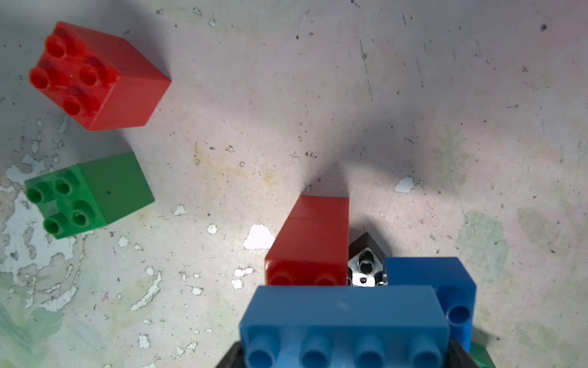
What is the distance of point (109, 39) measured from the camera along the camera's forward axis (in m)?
0.166

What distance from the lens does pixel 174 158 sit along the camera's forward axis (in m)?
0.195

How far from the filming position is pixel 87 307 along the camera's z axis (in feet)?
0.776

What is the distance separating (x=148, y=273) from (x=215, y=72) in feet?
0.460

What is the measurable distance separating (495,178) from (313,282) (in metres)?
0.131

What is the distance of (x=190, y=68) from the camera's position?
17.9cm

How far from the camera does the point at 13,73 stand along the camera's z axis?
203mm

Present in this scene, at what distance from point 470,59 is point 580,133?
0.078m

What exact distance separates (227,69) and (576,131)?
20.8 cm

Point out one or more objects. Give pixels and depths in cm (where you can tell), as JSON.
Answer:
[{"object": "red column", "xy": [309, 234]}, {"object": "black brick", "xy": [366, 253], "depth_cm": 16.6}]

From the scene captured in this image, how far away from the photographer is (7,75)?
0.204m

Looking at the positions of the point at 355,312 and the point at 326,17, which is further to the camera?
the point at 326,17

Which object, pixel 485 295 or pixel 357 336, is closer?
pixel 357 336

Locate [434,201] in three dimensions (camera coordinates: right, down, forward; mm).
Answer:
(90, 10, 167)

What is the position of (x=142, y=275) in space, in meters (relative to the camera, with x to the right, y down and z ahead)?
(-0.105, 0.061, 0.221)

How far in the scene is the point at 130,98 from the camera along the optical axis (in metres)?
0.164

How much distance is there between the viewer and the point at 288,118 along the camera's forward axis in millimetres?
174

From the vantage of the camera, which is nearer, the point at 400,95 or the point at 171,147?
the point at 400,95
